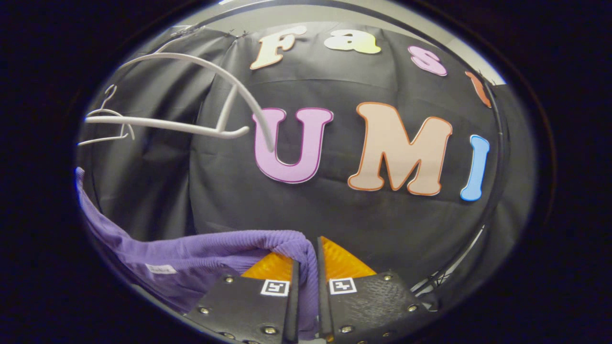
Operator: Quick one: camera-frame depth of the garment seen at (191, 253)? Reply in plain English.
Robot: The depth of the garment seen at (191, 253) is 0.103 meters.
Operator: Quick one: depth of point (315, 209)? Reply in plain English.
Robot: The depth of point (315, 209) is 0.505 meters.
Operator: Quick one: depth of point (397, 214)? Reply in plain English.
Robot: The depth of point (397, 214) is 0.436 meters.
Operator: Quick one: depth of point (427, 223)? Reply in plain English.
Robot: The depth of point (427, 223) is 0.407 meters.
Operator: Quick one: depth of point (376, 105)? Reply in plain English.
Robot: The depth of point (376, 105) is 0.369 meters.
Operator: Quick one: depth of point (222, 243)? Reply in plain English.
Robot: The depth of point (222, 243) is 0.114 meters.
